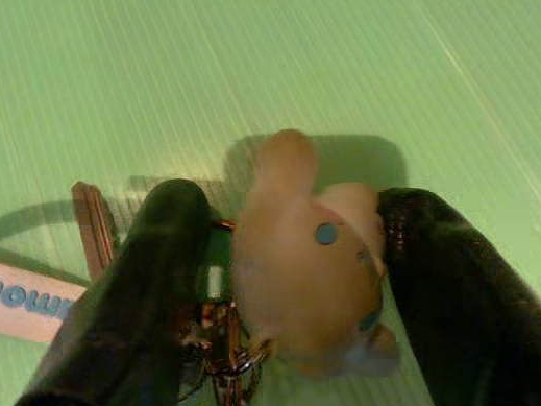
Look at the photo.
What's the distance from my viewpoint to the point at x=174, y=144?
From the viewpoint of this photo, the point at x=174, y=144 is 4.5 inches away.
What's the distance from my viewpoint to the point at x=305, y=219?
From the viewpoint of this photo, the point at x=305, y=219 is 3.3 inches away.
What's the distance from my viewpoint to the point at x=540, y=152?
From the viewpoint of this photo, the point at x=540, y=152 is 4.4 inches away.
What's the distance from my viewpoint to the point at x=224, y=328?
From the viewpoint of this photo, the point at x=224, y=328 is 3.5 inches away.
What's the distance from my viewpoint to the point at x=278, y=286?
From the viewpoint of this photo, the point at x=278, y=286 is 3.1 inches away.
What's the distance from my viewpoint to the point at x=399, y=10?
From the viewpoint of this photo, the point at x=399, y=10 is 4.8 inches away.
